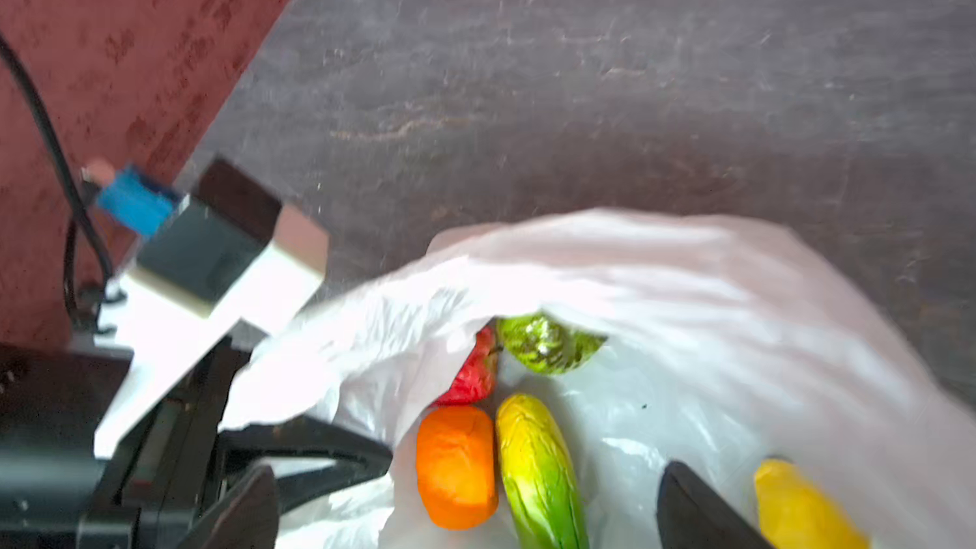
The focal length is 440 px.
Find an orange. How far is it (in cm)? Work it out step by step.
Location: (458, 429)
Opposite edges: (417, 470), (494, 465)
Size in the image = √((494 − 417)² + (470 − 465)²) = 77 px
Real size ≈ 5.3 cm
Distance from the camera = focal length × real size / size in the image = 440 × 5.3 / 77 = 30.3 cm
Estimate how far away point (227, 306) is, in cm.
14.0
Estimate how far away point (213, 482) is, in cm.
15.9
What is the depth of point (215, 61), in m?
0.651
